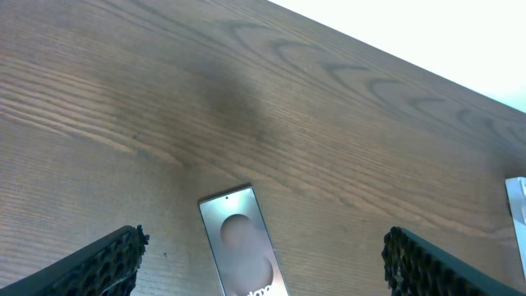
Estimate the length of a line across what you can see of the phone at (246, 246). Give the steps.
Actual span ≈ 7.3 cm
Edges: (214, 256), (269, 240)
Span in pixels = √((269 − 214)² + (256 − 240)²) = 57 px
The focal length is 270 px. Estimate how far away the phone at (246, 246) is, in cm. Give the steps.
Distance from the camera = focal length × actual span ÷ span in pixels = 270 × 7.3 ÷ 57 = 34.6 cm
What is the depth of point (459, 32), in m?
0.50
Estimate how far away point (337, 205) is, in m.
0.41
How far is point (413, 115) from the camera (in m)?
0.54
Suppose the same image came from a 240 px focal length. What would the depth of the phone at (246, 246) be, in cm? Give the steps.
Distance from the camera = focal length × actual span ÷ span in pixels = 240 × 7.3 ÷ 57 = 30.7 cm
